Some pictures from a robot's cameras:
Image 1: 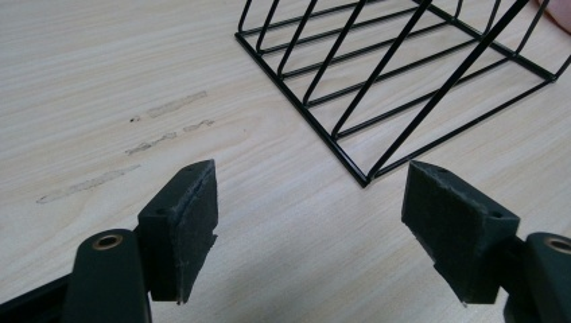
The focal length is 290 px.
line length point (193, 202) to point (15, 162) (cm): 15.2
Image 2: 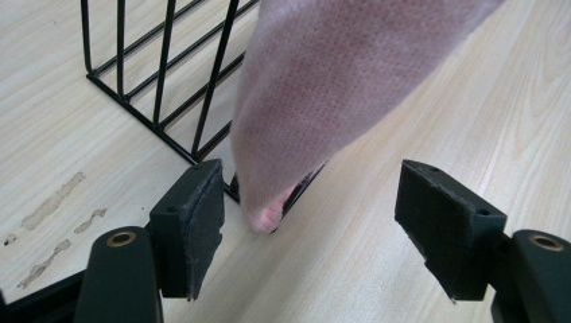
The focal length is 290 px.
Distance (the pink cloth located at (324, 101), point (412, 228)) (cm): 5.1
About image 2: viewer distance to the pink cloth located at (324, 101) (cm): 7.9
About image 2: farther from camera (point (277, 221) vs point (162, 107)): point (162, 107)
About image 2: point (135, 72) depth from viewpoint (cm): 20.6
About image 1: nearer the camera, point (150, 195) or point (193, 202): point (193, 202)
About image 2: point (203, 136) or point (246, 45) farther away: point (246, 45)
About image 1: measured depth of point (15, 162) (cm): 16.1
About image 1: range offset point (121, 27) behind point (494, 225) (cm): 17.5
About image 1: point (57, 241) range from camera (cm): 13.7
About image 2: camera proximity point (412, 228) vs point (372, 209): point (412, 228)
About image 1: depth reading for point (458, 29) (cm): 26.5
